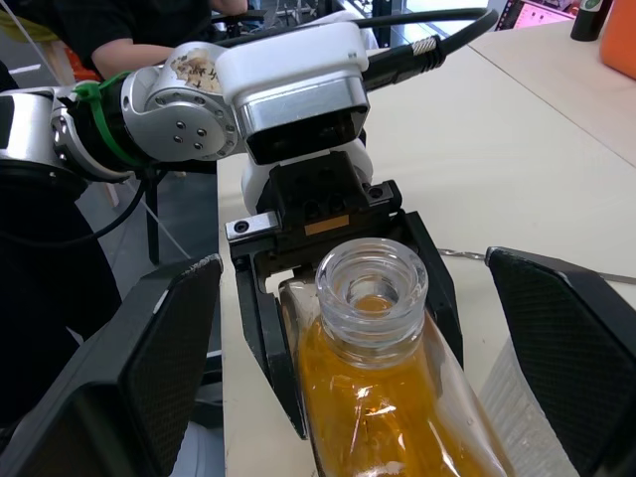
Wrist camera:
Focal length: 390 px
Q1. The spot at pixel 311,356 or the spot at pixel 199,135, which one's closer?
A1. spot at pixel 311,356

Q2. Please compare the spot at pixel 304,275 and the spot at pixel 420,454 and say which is nearer to the camera.
A2. spot at pixel 420,454

Q3. More than 300 millimetres between the camera and the spot at pixel 91,88? (yes/no)
A3. No

Q4. how far away is the spot at pixel 311,85 from the camera in this shot
I need it in millimeters. Roughly is fine.
A4. 110

Q5. I'd like to know the distance between the spot at pixel 311,85 and the spot at pixel 420,454. I need it in millimeters. Roughly is fine.
A5. 100

